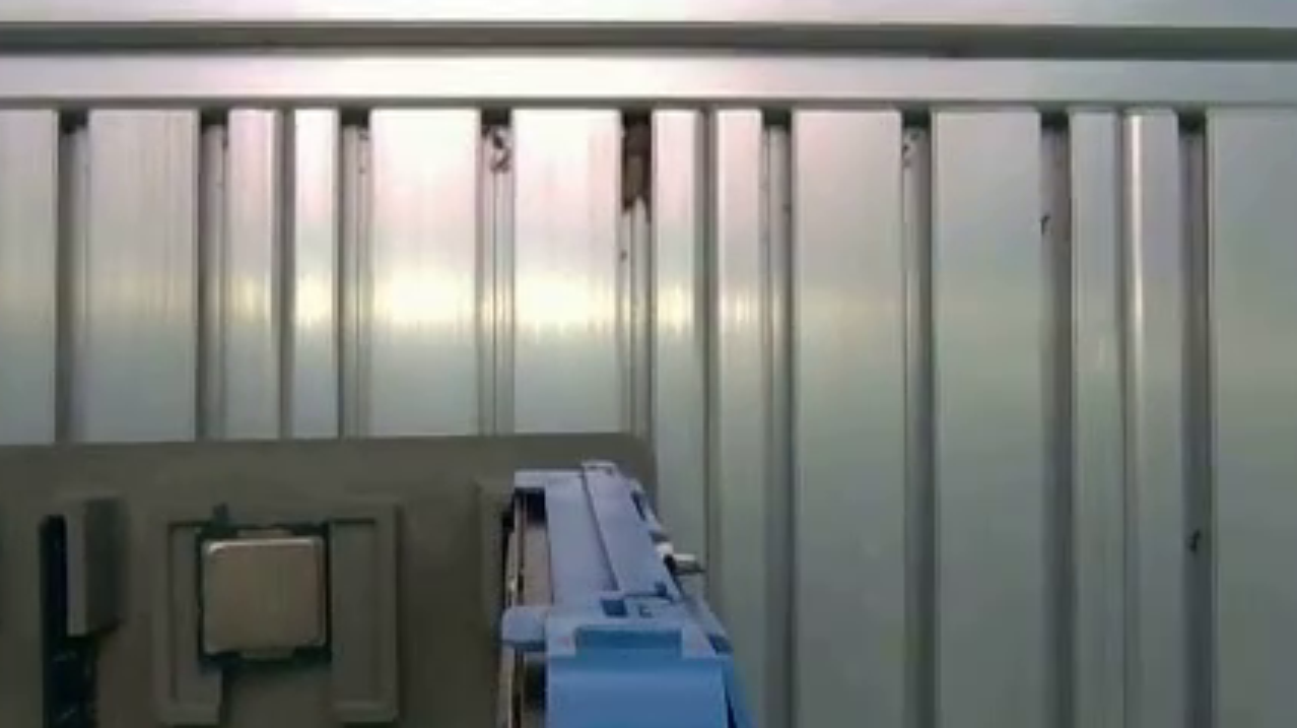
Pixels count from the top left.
Quick check: is the small silver processor chip narrow enough for fingers that open to 0.02 meters?
Answer:
No
Keeping the camera still, which direction would the small silver processor chip have to move to be centred left-to-right in the image? Answer left or right.
Answer:
right
